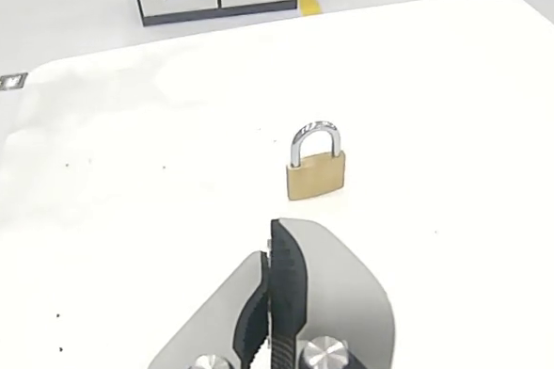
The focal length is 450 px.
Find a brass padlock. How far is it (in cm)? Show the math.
Position in the image: (317, 173)
Endpoints: (290, 160), (344, 160)
Span in the image = 344 - 290 = 54 px
True span ≈ 4.0 cm
Depth = focal length · true span / span in the image = 450 · 4.0 / 54 = 33.3 cm
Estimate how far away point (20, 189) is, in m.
0.395
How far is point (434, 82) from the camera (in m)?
0.419
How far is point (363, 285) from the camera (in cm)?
10.2
